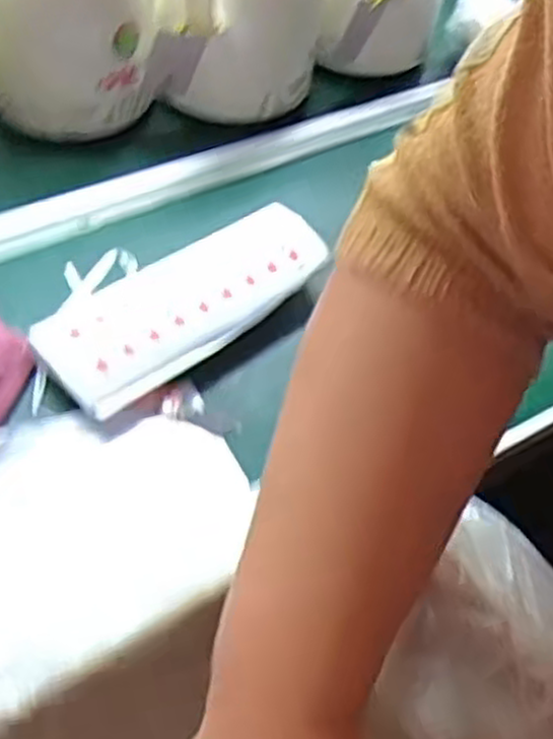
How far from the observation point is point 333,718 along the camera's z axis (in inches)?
10.52

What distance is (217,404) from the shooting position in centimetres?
56.6

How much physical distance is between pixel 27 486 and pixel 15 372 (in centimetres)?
9.0

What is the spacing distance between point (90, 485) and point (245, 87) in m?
0.442

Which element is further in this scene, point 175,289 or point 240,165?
point 240,165

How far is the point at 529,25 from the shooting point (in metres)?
0.270

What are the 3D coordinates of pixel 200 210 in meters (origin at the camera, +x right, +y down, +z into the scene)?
(-0.068, -0.141, 0.714)

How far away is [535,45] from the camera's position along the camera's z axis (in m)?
0.272

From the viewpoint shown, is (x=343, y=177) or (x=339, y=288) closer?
(x=339, y=288)

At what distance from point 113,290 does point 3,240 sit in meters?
0.123

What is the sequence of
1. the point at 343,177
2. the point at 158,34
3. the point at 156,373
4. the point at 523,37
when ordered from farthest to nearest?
the point at 343,177 > the point at 158,34 > the point at 156,373 > the point at 523,37

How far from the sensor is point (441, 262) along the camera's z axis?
306 millimetres

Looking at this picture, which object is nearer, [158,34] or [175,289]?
[175,289]

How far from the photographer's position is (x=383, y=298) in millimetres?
308

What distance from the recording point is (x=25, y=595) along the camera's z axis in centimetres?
47.4

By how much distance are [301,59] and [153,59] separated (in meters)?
0.154

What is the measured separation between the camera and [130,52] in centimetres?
70.2

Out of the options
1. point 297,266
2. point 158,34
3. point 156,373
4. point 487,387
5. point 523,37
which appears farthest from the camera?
point 158,34

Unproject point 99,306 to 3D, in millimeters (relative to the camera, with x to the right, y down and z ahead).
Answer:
(-129, -46, 577)

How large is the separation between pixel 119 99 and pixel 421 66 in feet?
1.144

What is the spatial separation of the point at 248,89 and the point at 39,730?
0.623m

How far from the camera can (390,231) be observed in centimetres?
31.6

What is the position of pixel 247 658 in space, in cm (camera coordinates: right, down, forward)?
(-1.0, 9.7, 26.9)
